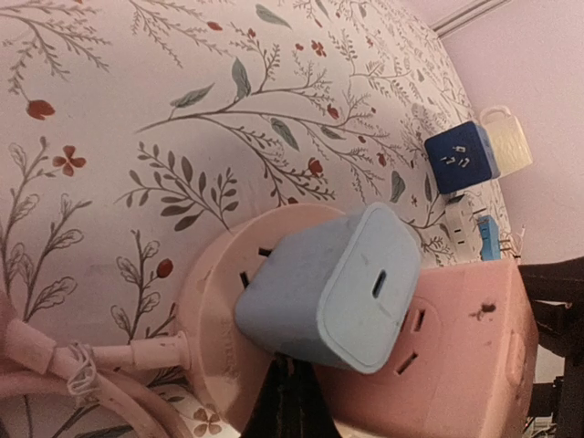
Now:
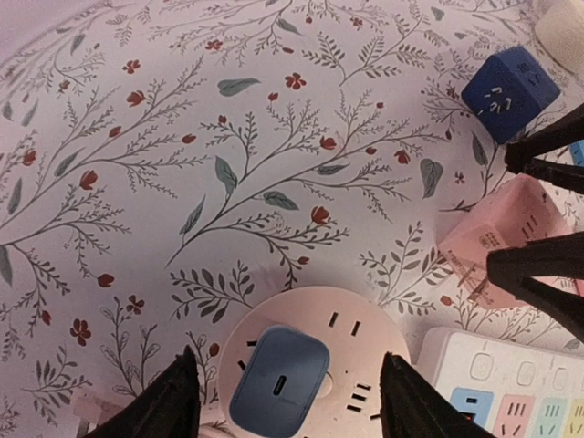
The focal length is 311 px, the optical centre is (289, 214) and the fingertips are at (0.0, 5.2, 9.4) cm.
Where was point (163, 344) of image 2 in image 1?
[90, 235]
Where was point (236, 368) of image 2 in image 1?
[236, 281]
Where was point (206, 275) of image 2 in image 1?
[186, 166]
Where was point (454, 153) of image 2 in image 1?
[414, 180]
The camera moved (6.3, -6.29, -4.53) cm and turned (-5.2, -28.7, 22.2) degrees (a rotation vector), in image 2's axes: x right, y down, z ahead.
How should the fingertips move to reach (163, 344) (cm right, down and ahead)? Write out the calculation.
Same point in image 1: (90, 235)
Lens distortion: large, but it mostly cancels out here
Corrected for the turn = (90, 235) rotated by (5.2, 28.7, -22.2) degrees = (279, 241)
Disparity in x = 279 - 163 = 116 px
Pixels from centre = 279 - 289 = -10 px
Depth = (focal length · move right - pixels from centre · move ahead) / disparity = (311 · 6.3 - (-10) · (-4.53)) / 116 = (1959.3 - 45.3) / 116 = 1914 / 116 = 16.5 cm
Right of the camera ≈ -7.5 cm
Down from the camera ≈ 7.8 cm
From the fingertips = (right, down, depth) - fingertips = (-7.5, 7.8, 16.5) - (0.0, 5.2, 9.4) = (-7.5, 2.6, 7.1) cm
Between the fingers? no
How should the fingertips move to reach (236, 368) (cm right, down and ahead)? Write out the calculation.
Same point in image 1: (236, 281)
Lens distortion: large, but it mostly cancels out here
Corrected for the turn = (236, 281) rotated by (5.2, 28.7, -22.2) degrees = (418, 240)
Disparity in x = 418 - 236 = 182 px
Pixels from centre = 418 - 289 = 129 px
Depth = (focal length · move right - pixels from centre · move ahead) / disparity = (311 · 6.3 - 129 · (-4.53)) / 182 = (1959.3 - (-584.37)) / 182 = 2543.67 / 182 = 14.0 cm
Right of the camera ≈ -2.6 cm
Down from the camera ≈ 7.6 cm
From the fingertips = (right, down, depth) - fingertips = (-2.6, 7.6, 14.0) - (0.0, 5.2, 9.4) = (-2.6, 2.4, 4.6) cm
Between the fingers? no
